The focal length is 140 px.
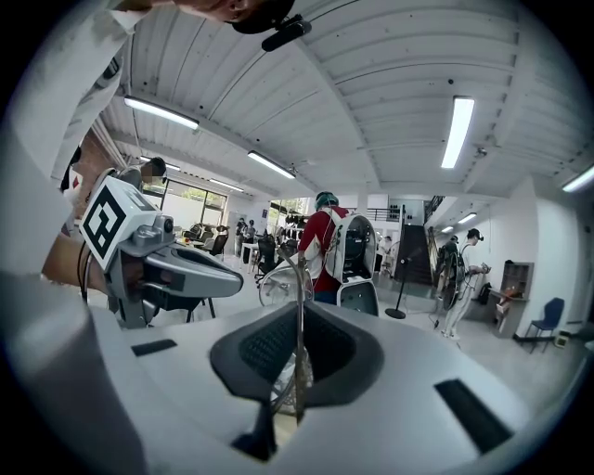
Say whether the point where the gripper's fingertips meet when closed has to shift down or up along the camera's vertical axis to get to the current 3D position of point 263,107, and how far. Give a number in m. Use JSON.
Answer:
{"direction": "up", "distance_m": 1.832}

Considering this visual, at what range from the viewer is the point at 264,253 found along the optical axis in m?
3.00

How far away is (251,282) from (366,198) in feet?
11.41

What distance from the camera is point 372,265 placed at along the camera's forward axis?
93.4cm

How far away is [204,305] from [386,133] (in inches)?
142.88

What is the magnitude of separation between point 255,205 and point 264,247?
2.56 metres

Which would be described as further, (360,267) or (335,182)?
(335,182)

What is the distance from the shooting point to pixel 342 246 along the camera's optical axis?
0.84 meters

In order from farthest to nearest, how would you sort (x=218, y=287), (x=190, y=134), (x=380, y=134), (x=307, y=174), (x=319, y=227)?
(x=307, y=174)
(x=190, y=134)
(x=380, y=134)
(x=319, y=227)
(x=218, y=287)

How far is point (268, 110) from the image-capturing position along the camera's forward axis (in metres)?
1.59

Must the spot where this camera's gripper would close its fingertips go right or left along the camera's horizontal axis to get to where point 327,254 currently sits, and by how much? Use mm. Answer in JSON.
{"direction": "right", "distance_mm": 173}

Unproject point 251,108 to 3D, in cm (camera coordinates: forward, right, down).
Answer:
(153.9, -74.2, -181.1)

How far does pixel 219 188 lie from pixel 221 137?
314.5cm

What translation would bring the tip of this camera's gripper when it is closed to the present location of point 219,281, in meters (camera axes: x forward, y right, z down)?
(0.026, -0.083, -0.001)

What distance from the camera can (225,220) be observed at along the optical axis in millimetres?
4657

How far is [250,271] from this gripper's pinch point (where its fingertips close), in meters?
3.96

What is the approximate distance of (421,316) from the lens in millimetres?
1942

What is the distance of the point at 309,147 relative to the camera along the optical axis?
2381 millimetres

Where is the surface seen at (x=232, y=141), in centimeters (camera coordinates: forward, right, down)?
(213.3, -128.7, -169.1)

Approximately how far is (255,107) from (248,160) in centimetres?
179.1

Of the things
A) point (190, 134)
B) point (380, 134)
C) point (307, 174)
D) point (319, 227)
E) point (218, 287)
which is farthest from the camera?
point (307, 174)

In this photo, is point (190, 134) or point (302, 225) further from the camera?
point (302, 225)

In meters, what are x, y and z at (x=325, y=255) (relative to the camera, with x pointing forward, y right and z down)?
(0.925, 0.155, 0.152)

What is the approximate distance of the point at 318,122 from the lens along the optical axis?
5.715 ft

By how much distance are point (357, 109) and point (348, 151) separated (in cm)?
87.9

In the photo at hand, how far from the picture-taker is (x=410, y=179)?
8.428 feet

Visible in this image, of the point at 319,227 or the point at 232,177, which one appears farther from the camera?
the point at 232,177
